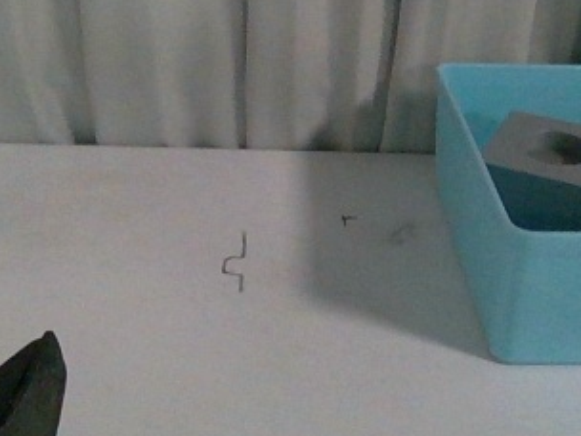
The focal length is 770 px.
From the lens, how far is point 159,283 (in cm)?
52.5

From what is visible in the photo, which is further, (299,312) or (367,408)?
(299,312)

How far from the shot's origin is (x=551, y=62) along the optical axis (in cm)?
63.7

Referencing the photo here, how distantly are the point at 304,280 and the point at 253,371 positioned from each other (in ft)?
0.299

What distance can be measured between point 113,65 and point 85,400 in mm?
296

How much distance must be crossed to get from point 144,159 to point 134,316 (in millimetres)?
201

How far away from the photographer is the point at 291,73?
627mm

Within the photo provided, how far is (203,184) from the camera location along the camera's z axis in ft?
2.066

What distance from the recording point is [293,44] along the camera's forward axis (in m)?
0.608

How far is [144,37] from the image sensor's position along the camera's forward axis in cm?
60.7

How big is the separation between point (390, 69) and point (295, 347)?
0.268 m

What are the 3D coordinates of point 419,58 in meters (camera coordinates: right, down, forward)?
(0.104, -0.129, 0.612)

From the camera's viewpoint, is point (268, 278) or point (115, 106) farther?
point (115, 106)

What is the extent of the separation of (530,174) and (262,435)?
0.763 ft

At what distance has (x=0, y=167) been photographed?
64.2 cm

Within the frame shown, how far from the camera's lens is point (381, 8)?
594 mm

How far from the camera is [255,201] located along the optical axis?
0.609 metres

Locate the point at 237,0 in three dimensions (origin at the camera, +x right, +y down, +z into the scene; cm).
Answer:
(-4.2, -17.1, 59.6)

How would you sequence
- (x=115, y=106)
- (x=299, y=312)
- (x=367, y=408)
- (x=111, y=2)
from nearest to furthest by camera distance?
1. (x=367, y=408)
2. (x=299, y=312)
3. (x=111, y=2)
4. (x=115, y=106)

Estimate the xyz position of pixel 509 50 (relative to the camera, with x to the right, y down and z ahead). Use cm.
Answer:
(17.8, -13.6, 61.4)

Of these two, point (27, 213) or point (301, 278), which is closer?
point (301, 278)

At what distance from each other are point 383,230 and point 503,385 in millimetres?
165

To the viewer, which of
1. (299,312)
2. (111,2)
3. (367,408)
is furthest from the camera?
(111,2)
